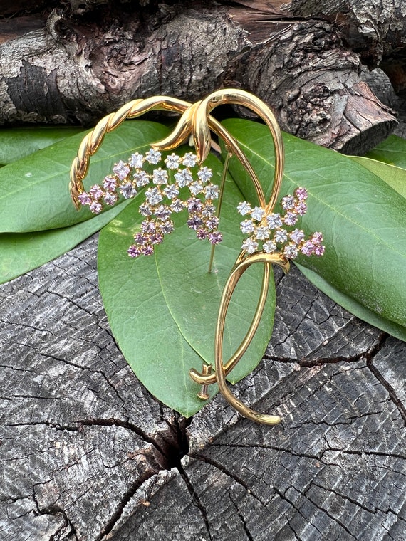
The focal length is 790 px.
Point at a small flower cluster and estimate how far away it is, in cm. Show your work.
Position in the image: (159, 197)
Endpoints: (82, 191), (214, 206)
Apparent span = √((214 - 82)² + (206 - 191)²) = 133 px
Actual span ≈ 2.2 cm
Depth = focal length × actual span / apparent span = 790 × 2.2 / 133 = 13.1 cm
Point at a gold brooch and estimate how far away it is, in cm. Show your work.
Position in the image: (201, 206)
Endpoints: (144, 100), (278, 422)
Apparent span = √((278 - 144)² + (422 - 100)²) = 349 px
Actual span ≈ 5.9 cm
Depth = focal length × actual span / apparent span = 790 × 5.9 / 349 = 13.4 cm
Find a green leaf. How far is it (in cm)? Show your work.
Position in the image: (179, 302)
Endpoints: (190, 415), (209, 156)
Apparent span = √((209 - 190)² + (415 - 156)²) = 260 px
Actual span ≈ 4.7 cm
Depth = focal length × actual span / apparent span = 790 × 4.7 / 260 = 14.3 cm
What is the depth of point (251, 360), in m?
0.136
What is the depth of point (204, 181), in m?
0.133
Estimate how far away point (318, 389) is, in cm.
13.7
